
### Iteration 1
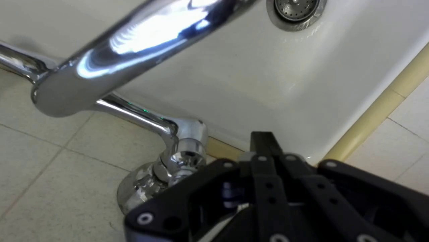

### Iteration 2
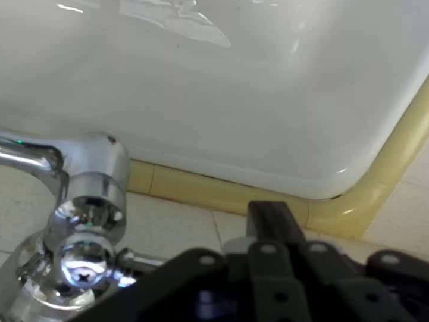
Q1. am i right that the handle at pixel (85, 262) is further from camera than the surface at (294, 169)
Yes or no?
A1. no

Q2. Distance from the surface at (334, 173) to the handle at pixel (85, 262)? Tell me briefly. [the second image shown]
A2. About 32.9 centimetres, straight-line.

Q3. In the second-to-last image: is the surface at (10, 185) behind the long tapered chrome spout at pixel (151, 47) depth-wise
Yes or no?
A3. yes

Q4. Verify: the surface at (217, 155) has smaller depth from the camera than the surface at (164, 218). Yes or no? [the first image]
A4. no

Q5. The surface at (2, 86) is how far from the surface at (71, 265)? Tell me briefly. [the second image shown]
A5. Straight line: 26.1 centimetres.

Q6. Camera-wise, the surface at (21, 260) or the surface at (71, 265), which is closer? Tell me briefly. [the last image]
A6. the surface at (71, 265)

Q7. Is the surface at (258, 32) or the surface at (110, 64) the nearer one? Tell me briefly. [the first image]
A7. The surface at (110, 64), I think.

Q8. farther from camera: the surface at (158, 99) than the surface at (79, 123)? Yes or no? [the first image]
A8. yes

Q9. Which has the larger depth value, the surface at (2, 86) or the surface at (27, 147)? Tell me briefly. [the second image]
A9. That would be the surface at (2, 86).

